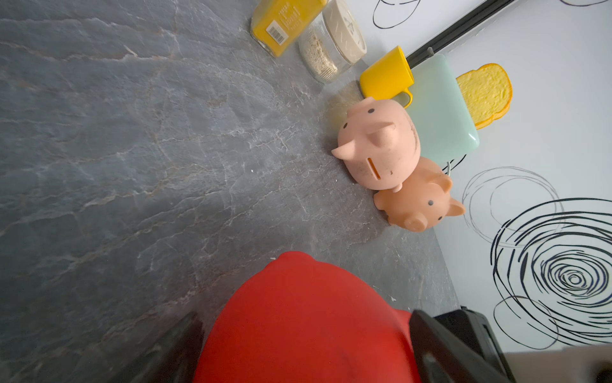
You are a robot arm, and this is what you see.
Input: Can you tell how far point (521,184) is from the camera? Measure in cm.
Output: I'd estimate 55.6 centimetres.
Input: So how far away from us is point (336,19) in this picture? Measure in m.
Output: Point (336,19) sits about 0.275 metres away.
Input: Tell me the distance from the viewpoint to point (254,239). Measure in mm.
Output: It's 168 millimetres away.
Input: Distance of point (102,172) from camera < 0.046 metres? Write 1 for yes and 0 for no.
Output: 0
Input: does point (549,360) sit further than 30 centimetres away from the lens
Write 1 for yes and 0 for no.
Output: 0
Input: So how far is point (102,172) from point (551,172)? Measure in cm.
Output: They're about 82.4 centimetres apart.
